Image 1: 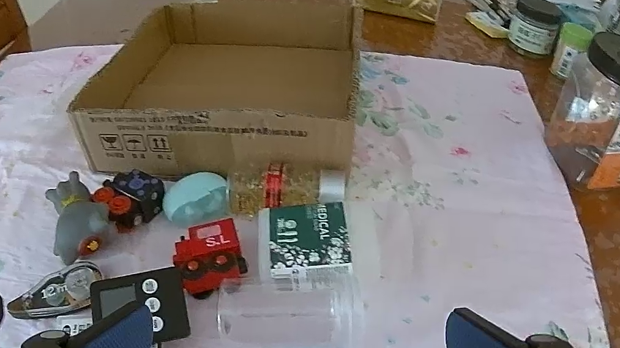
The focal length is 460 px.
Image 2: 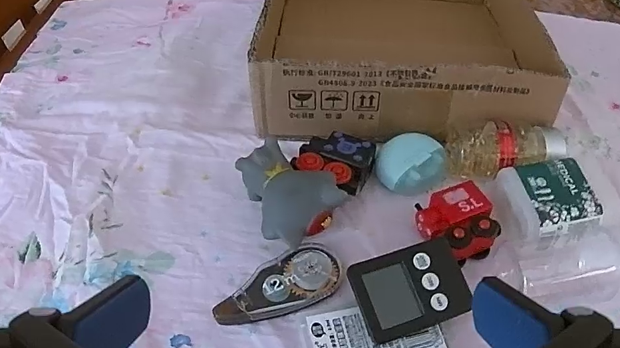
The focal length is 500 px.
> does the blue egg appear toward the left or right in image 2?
Right
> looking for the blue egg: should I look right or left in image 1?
Left
